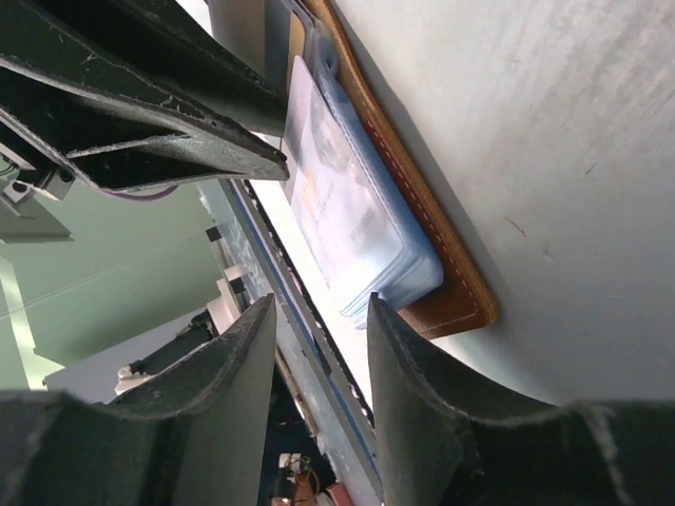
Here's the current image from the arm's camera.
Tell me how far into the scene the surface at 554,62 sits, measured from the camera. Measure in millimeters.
66 millimeters

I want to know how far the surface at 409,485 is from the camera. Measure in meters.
0.080 meters

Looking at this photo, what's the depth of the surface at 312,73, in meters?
0.125 meters

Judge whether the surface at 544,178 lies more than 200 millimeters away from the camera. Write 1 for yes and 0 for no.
0

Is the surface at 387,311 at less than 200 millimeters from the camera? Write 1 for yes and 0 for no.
1

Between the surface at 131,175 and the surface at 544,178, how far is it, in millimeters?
152 millimeters

